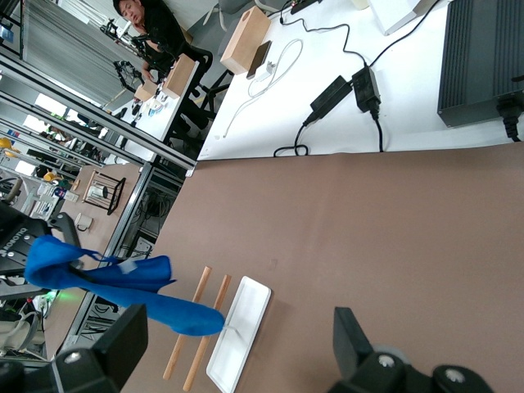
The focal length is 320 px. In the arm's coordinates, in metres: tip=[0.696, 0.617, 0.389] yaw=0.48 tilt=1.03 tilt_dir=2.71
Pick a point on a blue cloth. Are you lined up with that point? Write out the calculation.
Blue cloth: pixel (47, 269)
Going straight down, the gripper lands at: (482, 373)
Gap right in the image ≈ -0.246 m
Gap up in the image ≈ 0.085 m
Image right, in the arm's axes = (cos(yaw), sin(yaw)) = (cos(0.48), sin(0.48)) = (0.887, 0.462)
Image up, in the arm's axes = (-sin(yaw), cos(yaw)) = (-0.462, 0.887)
Move = gap right · image right + gap up · image up = -0.246 · (0.887, 0.462) + 0.085 · (-0.462, 0.887) = (-0.257, -0.038) m
Goal = tip + move = (0.696, 0.617) + (-0.257, -0.038) = (0.439, 0.579) m
Length of the move = √((-0.257)² + (-0.038)²) = 0.260 m
Lined up (within 0.02 m)? 0.260 ≥ 0.02, so no
